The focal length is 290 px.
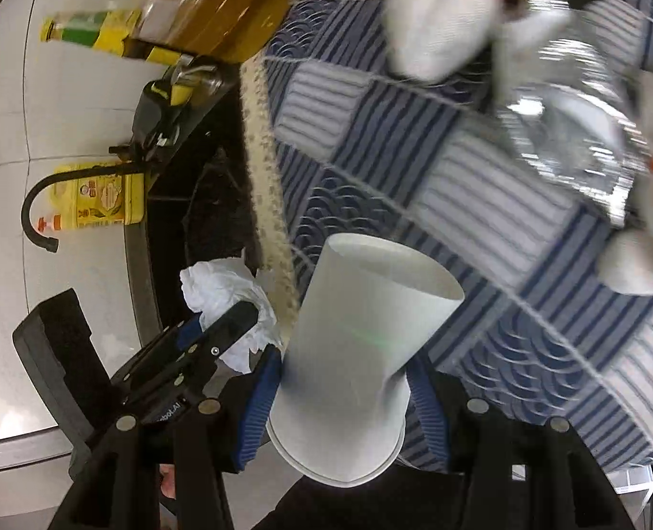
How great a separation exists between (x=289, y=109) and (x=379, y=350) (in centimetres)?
21.6

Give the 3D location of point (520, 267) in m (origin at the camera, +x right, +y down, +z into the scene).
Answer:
(0.101, 0.000, 0.128)

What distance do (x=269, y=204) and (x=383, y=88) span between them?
13.6 cm

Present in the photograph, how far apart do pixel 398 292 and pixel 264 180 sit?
0.673ft

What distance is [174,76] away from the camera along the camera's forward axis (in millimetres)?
272

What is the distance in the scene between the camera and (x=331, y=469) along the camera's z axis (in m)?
0.10

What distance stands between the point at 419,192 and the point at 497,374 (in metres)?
0.12

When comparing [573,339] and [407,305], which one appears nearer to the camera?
[407,305]

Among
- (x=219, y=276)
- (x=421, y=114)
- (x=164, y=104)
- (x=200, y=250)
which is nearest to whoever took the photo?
(x=421, y=114)

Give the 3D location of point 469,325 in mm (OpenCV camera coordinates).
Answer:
(81, 34, 149)

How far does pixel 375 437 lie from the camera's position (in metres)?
0.10

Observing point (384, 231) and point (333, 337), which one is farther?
point (384, 231)

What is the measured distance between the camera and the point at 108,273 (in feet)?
1.74

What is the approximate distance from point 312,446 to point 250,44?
0.35 m

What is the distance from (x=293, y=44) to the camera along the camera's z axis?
0.708 ft

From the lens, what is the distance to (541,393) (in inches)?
4.70

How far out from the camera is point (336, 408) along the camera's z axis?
0.10m

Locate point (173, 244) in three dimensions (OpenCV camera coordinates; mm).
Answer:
(-334, -48, 578)

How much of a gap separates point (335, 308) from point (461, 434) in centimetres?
5.5

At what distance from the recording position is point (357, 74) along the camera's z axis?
0.586 ft

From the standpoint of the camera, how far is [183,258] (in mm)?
592

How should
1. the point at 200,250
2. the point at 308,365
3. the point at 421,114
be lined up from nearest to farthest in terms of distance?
the point at 308,365 → the point at 421,114 → the point at 200,250

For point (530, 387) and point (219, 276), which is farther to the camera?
point (219, 276)
